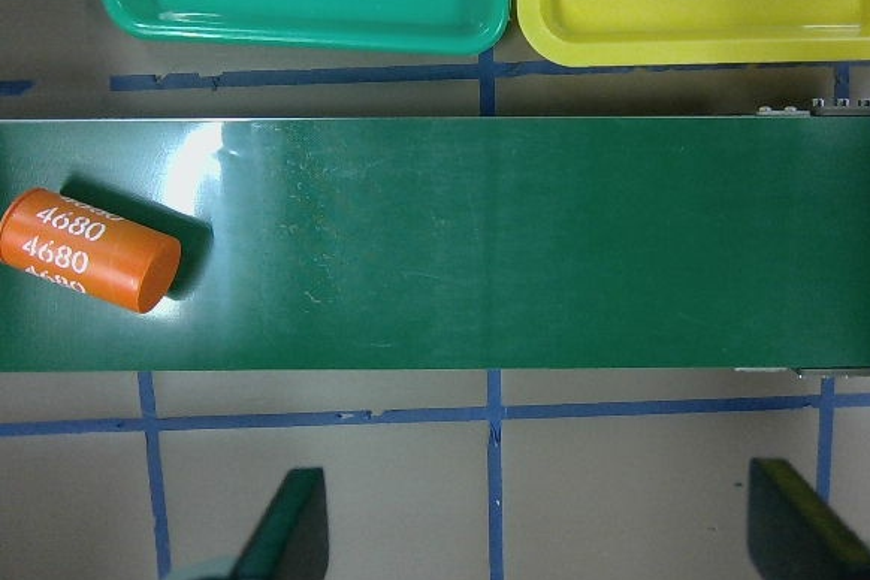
How far forward, along the gripper's axis, is the cylinder from the tips of the jaws in m?
The forward distance from the fingertips along the tool axis to the cylinder is 0.224 meters.
How much should the claw move across and up or down to aim at the cylinder in m?
Relative to where the gripper currently aims, the cylinder lies 0.243 meters left and 0.027 meters up.
